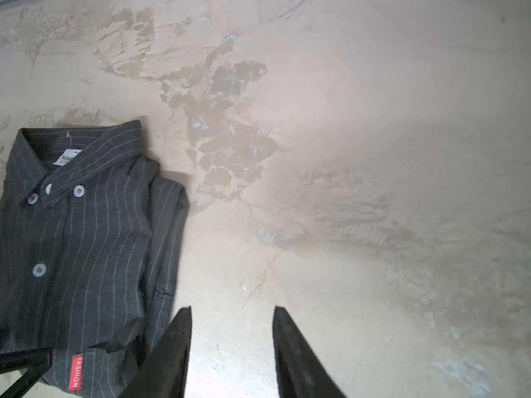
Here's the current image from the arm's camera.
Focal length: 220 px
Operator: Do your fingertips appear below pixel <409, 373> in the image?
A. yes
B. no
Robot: B
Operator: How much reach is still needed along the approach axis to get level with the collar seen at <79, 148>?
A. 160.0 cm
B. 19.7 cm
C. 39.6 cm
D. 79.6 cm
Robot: B
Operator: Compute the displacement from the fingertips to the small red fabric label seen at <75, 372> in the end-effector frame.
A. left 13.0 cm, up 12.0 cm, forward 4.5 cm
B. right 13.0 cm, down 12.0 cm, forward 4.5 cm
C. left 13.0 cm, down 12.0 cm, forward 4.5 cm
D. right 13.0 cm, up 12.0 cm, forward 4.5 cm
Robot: C
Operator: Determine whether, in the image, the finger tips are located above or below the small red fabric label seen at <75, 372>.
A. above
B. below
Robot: A
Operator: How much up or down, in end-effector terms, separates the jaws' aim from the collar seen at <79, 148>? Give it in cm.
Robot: up 1.7 cm
